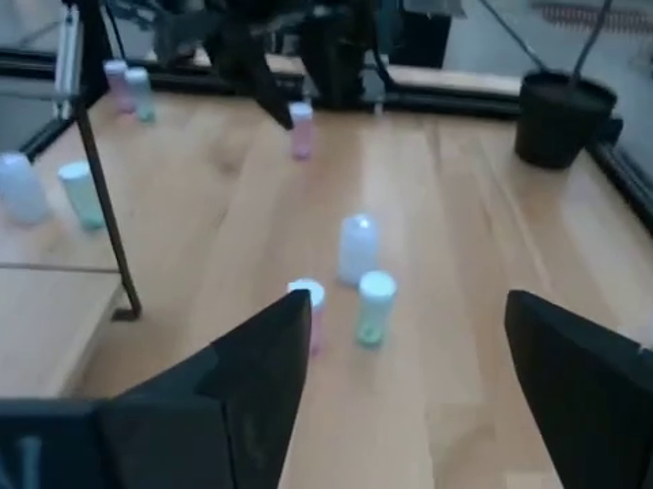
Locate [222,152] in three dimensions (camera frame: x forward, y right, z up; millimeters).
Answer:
(572, -129, 116)

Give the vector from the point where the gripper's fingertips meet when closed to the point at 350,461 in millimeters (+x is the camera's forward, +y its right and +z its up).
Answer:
(181, -5, -124)

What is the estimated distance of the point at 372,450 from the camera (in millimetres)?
294

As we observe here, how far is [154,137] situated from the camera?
1.936 ft

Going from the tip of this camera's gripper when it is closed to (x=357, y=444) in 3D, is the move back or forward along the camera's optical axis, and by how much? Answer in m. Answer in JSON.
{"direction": "forward", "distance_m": 0.188}

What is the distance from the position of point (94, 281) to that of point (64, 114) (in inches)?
15.59

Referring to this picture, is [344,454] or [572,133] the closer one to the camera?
[344,454]

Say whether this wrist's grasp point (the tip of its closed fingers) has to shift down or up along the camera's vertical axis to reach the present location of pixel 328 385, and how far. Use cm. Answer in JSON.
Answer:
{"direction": "down", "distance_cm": 8.6}

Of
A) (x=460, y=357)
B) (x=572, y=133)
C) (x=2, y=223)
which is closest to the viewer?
(x=460, y=357)

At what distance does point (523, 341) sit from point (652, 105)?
395.3 cm

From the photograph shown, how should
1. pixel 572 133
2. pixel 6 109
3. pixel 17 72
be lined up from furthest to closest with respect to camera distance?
pixel 17 72
pixel 6 109
pixel 572 133

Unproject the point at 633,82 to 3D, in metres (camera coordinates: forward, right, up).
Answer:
(3.340, 2.485, 1.320)

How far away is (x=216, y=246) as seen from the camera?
1.444 ft

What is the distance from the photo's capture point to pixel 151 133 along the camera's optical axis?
59.9cm

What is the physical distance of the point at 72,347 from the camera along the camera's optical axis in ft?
0.972

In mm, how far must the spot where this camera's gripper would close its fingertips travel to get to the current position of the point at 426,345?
266

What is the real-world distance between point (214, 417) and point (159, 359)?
12.15 inches

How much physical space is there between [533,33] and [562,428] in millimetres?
4024

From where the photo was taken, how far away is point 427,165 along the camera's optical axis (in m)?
0.573

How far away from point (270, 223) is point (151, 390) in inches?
16.10

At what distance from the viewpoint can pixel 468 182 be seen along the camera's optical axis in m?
0.546

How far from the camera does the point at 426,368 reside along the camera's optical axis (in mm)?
342

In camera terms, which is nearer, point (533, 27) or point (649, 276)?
point (649, 276)

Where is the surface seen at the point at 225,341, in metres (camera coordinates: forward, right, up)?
(0.082, -0.018, -0.018)

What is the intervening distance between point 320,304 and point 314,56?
0.737ft

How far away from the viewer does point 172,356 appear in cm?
34.6
